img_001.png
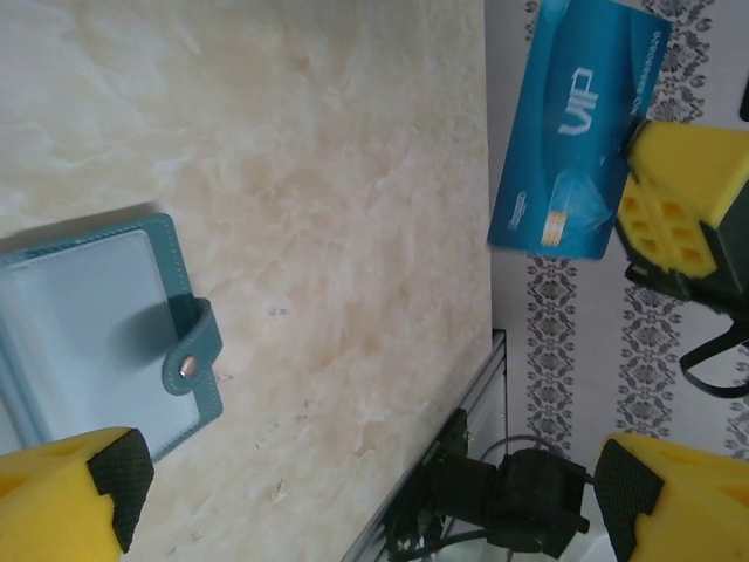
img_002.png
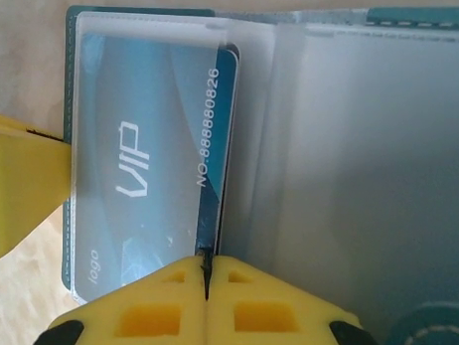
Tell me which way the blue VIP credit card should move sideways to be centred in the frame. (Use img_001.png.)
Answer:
left
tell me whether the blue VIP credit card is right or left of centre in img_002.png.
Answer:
left
